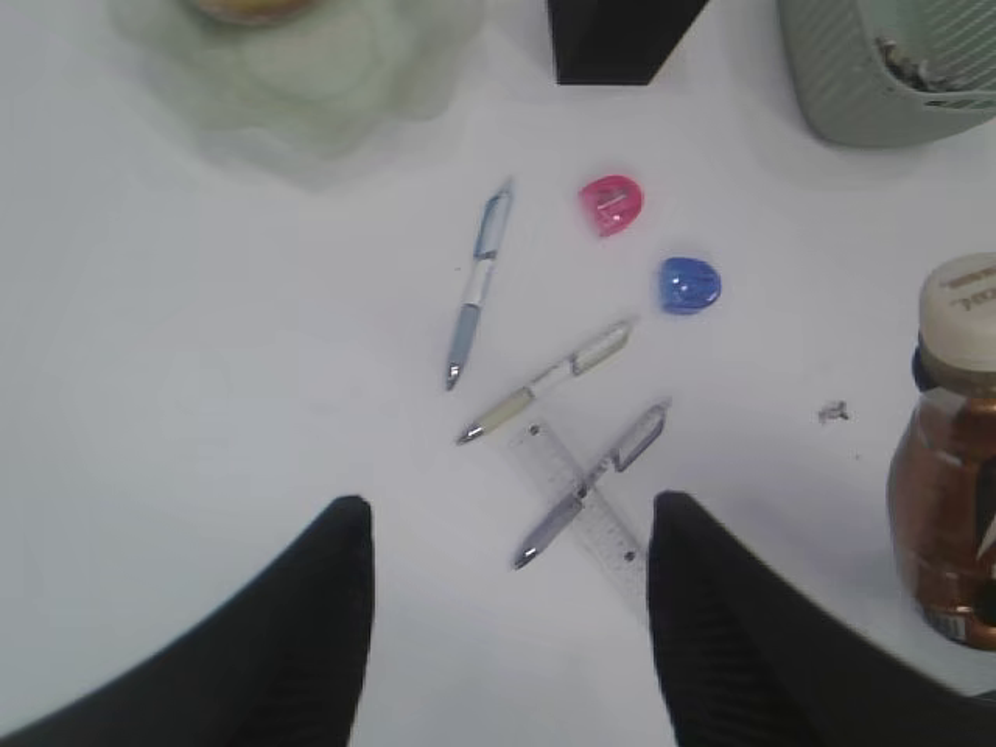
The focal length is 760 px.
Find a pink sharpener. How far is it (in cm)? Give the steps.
Position in the image: (613, 198)
Edges: (587, 216), (640, 189)
Apparent size = √((640 - 587)² + (216 - 189)²) = 59 px
Real size ≈ 4.0 cm
Distance from the camera = focal length × real size / apparent size = 760 × 4.0 / 59 = 51.5 cm
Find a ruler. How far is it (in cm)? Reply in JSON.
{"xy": [537, 450], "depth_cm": 47.8}
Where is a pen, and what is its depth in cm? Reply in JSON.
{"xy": [500, 206], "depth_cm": 50.4}
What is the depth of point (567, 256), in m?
0.516
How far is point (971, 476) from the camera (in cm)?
29.1
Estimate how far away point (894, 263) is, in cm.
57.2
